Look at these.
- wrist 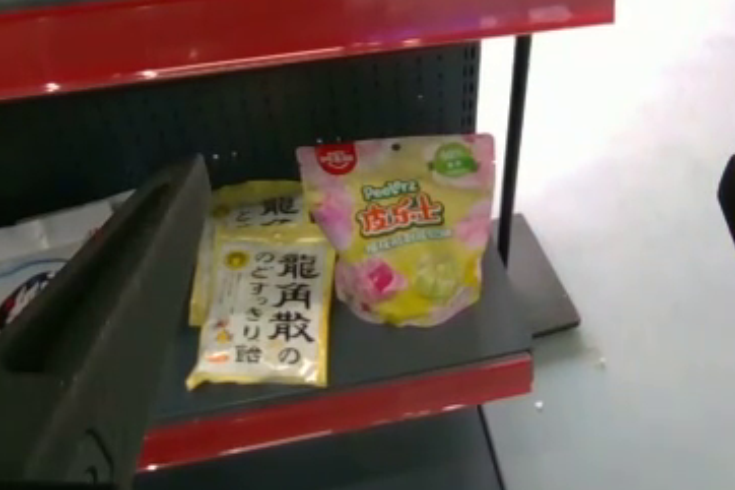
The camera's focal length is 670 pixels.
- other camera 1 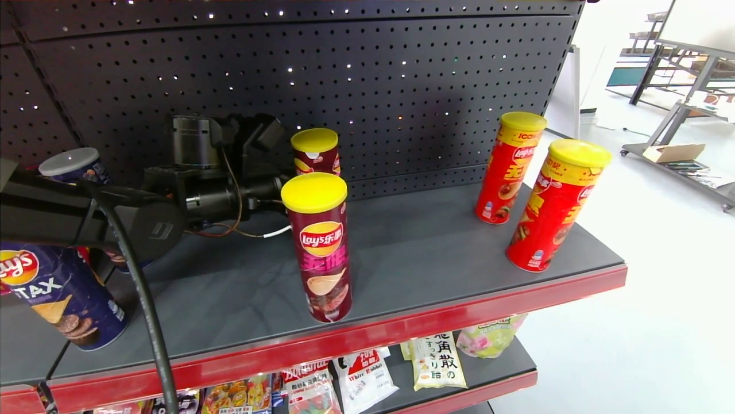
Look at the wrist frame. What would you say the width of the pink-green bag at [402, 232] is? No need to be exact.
~151 millimetres.
